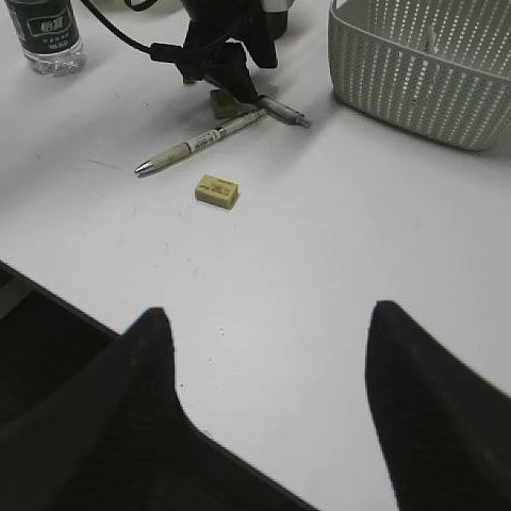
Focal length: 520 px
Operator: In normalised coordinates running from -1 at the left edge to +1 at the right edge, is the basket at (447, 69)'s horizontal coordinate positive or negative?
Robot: Positive
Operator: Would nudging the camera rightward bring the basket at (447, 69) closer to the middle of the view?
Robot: Yes
